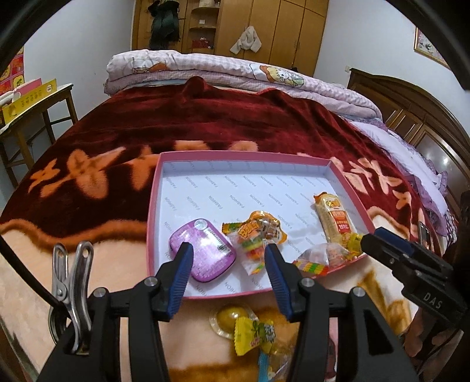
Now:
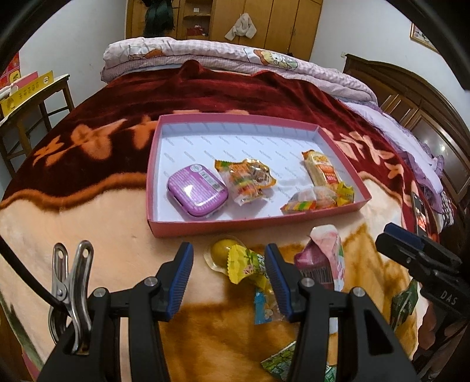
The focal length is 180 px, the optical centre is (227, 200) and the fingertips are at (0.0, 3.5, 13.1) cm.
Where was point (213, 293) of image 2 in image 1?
[219, 356]
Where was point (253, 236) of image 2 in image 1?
[260, 298]
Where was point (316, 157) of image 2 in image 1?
[329, 202]
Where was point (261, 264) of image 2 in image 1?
[268, 334]
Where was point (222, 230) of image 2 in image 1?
[229, 297]
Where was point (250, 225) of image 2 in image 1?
[258, 292]
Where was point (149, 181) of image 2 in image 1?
[150, 233]
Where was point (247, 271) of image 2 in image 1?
[253, 344]
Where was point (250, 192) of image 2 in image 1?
[259, 256]
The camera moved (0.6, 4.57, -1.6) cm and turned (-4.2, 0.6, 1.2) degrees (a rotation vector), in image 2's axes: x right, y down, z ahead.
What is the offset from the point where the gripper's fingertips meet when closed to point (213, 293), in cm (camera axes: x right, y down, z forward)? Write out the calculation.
In image 1: (219, 356)
Lens distortion: too large to triangulate
Estimated depth ~ 13.6 cm
Right of the camera ~ -1.1 cm
Down from the camera ~ 7.8 cm
From the fingertips = (right, down, depth) - fingertips = (-1.1, 7.8, 13.6) - (0.0, 3.5, 13.1) = (-1.1, 4.3, 0.5) cm
Would closing now pinch that exact spot? no
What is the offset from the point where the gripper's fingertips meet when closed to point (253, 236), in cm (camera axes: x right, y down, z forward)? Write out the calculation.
In image 1: (260, 298)
Lens distortion: too large to triangulate
Estimated depth ~ 17.5 cm
Right of the camera = (x - centre x) * depth / focal length = (253 - 227) * 17.5 / 180 = 2.5 cm
Down from the camera = (y - centre y) * depth / focal length = (236 - 200) * 17.5 / 180 = 3.5 cm
From the fingertips = (right, down, depth) - fingertips = (2.5, 3.5, 17.5) - (0.0, 3.5, 13.1) = (2.5, 0.0, 4.4) cm
Would closing now pinch that exact spot? no
